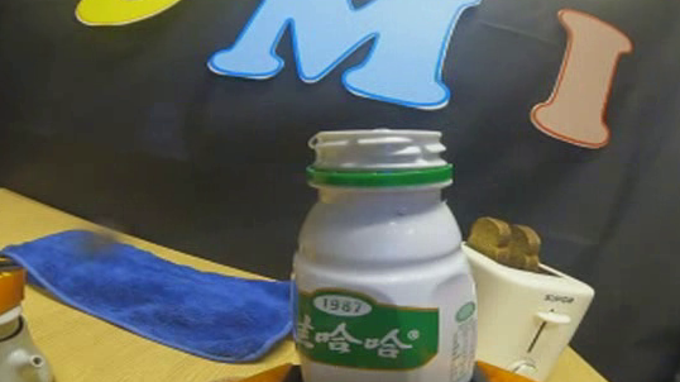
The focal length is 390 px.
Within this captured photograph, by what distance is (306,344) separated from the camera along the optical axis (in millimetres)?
108

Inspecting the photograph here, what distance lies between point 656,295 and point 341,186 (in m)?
0.74

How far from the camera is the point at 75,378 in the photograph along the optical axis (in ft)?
0.60

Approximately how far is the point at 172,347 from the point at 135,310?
59mm

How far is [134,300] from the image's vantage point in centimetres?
31.3

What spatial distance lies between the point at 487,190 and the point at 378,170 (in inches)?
19.01

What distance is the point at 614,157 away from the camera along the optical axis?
20.00 inches

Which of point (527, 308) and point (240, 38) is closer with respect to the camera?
point (527, 308)

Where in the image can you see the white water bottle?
(382, 316)

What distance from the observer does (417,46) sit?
522mm

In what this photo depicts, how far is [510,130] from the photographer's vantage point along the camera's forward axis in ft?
1.73

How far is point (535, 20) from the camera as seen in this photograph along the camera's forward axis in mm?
504

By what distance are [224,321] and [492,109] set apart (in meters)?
0.48

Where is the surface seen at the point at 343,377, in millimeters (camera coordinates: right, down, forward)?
(0, 62, 101)

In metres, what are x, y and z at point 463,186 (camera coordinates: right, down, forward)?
(0.178, -0.011, 0.539)

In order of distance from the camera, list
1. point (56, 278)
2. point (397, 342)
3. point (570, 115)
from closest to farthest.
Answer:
point (397, 342)
point (56, 278)
point (570, 115)

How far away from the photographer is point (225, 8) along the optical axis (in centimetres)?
53.6

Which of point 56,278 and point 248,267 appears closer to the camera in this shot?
point 56,278
